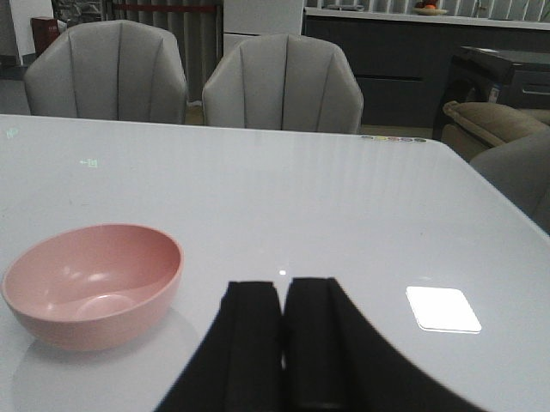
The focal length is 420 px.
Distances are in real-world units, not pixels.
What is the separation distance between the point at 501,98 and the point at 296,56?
806 millimetres

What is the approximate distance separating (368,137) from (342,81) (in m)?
0.367

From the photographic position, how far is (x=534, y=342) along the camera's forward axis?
0.377 metres

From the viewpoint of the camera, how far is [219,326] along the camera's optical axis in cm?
9.1

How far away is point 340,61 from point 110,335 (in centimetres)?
106.4

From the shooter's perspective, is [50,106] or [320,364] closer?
[320,364]

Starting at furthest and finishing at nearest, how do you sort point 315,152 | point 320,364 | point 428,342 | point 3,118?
point 3,118 > point 315,152 > point 428,342 > point 320,364

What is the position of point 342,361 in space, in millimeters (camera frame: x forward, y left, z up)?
(84, -13, -33)

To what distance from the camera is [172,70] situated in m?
1.210

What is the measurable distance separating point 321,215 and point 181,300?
239 millimetres

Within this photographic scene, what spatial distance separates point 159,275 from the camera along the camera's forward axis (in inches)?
15.81

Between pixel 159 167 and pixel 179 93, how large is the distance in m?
0.579

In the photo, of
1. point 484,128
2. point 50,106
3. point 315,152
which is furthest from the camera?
point 484,128

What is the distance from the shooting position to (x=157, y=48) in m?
1.244

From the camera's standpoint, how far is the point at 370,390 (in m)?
0.068

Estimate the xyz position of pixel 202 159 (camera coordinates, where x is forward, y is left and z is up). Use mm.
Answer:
(726, 131, 66)

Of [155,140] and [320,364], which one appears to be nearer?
[320,364]

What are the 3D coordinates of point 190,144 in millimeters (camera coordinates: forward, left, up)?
(791, 165, 99)

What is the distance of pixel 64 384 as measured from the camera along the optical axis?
308mm

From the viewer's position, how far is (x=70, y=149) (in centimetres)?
73.2

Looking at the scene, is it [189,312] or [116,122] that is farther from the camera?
[116,122]

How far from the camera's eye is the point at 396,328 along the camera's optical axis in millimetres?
380

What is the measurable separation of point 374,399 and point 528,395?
33.6 cm
